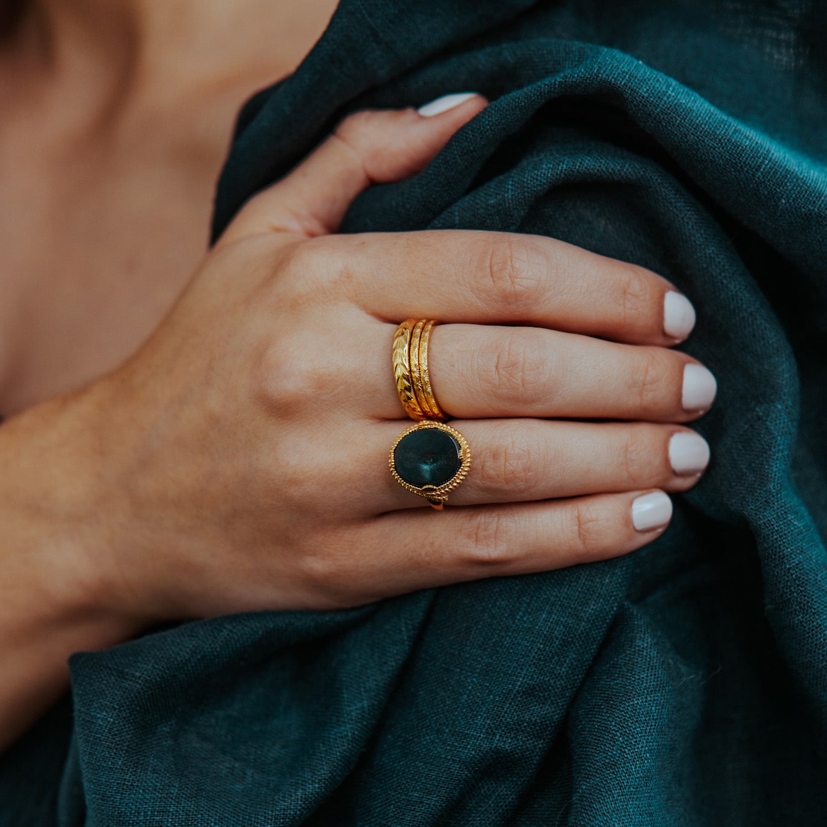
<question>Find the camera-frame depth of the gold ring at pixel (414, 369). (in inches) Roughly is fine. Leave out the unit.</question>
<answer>9</answer>
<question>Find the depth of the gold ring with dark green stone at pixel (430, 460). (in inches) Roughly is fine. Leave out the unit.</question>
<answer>9</answer>
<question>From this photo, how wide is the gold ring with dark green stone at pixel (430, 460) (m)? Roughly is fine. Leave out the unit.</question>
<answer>0.02</answer>
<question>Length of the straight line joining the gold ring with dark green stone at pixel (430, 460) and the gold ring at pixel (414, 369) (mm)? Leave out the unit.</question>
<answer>20</answer>
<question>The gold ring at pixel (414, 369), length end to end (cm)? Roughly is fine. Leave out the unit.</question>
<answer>2</answer>
